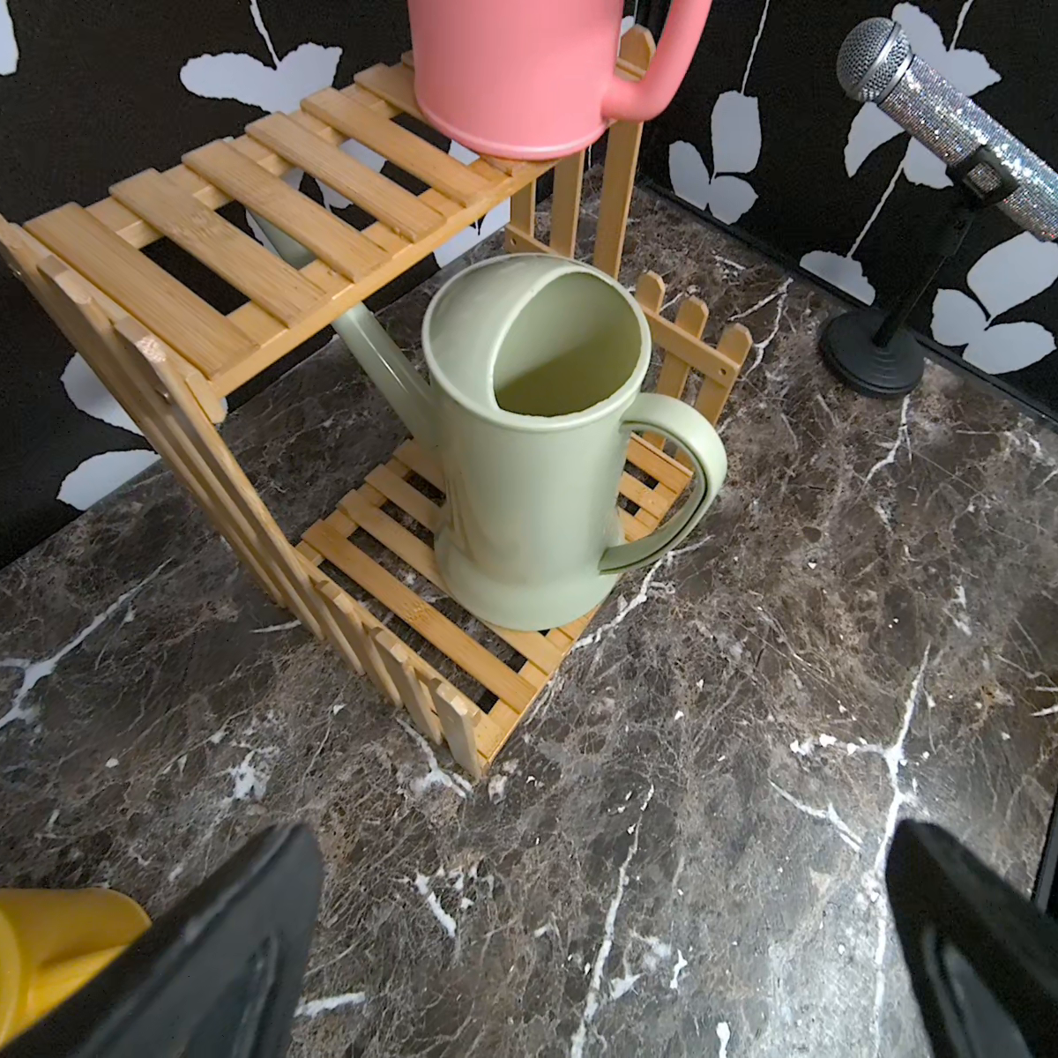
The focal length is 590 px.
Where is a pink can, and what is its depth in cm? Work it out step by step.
Pixel: (523, 90)
Endpoints: (416, 79), (681, 79)
Span in pixels = 681 − 416 = 265 px
True span ≈ 11.6 cm
Distance from the camera = focal length × true span / span in pixels = 590 × 11.6 / 265 = 25.8 cm
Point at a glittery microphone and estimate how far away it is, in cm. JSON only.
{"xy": [888, 75], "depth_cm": 45.2}
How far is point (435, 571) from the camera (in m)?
0.447
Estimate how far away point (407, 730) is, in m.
0.408
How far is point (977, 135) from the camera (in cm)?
46.7
